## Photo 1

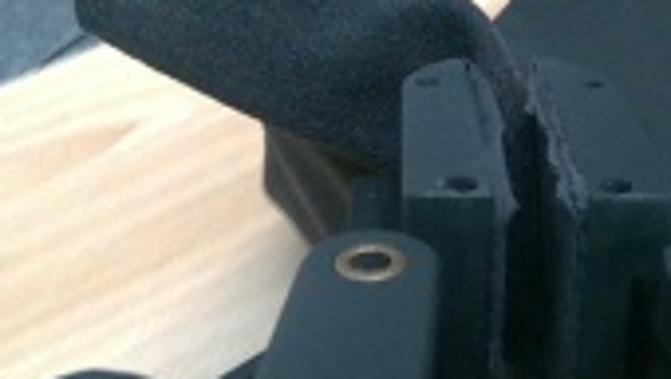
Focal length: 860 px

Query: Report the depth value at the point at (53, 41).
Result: 1133 millimetres
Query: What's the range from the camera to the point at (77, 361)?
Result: 273 millimetres
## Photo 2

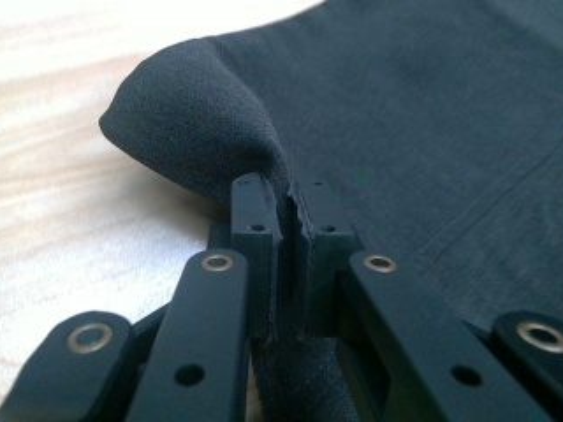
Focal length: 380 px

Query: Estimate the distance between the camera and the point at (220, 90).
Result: 105 millimetres
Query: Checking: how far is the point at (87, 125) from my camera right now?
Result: 148 millimetres
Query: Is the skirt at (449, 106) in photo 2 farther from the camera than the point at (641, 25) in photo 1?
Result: no
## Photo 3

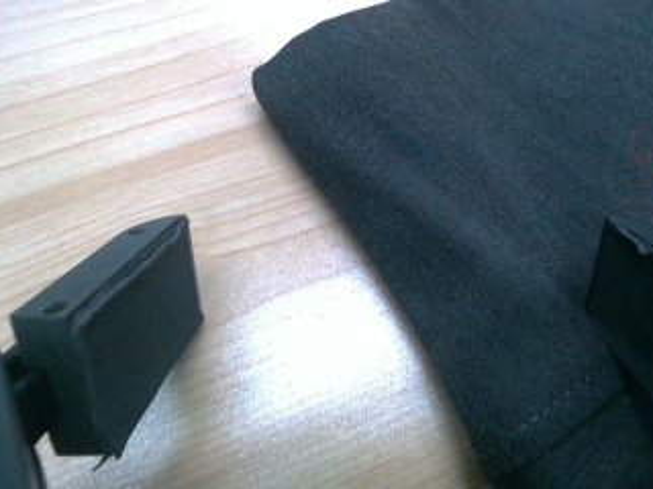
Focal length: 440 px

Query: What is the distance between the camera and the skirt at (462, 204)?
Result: 96 millimetres
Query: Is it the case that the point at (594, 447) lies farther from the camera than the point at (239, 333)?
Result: no
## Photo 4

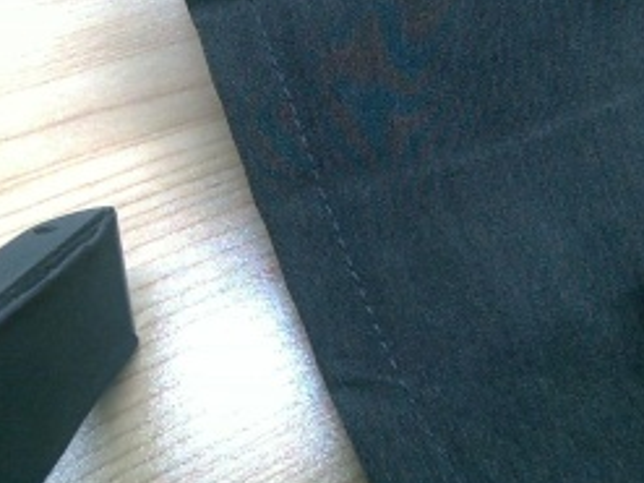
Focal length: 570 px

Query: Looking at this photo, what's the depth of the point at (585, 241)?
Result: 93 millimetres
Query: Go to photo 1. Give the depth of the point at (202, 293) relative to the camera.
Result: 279 millimetres
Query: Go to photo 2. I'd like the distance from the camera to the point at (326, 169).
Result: 162 millimetres
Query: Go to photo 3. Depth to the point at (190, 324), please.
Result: 92 millimetres
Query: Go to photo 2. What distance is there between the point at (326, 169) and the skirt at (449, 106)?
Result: 79 millimetres
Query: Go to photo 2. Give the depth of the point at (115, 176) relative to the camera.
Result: 140 millimetres
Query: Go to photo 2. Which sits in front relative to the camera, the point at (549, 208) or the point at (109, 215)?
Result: the point at (109, 215)
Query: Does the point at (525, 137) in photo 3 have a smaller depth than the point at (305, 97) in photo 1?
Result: yes
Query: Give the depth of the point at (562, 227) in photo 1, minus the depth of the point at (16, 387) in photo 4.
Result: 22 millimetres
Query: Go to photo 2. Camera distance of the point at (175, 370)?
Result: 50 millimetres
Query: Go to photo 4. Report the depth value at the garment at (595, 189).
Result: 97 millimetres
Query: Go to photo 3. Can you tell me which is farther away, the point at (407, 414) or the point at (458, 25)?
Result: the point at (458, 25)
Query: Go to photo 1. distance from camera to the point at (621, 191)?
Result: 84 millimetres
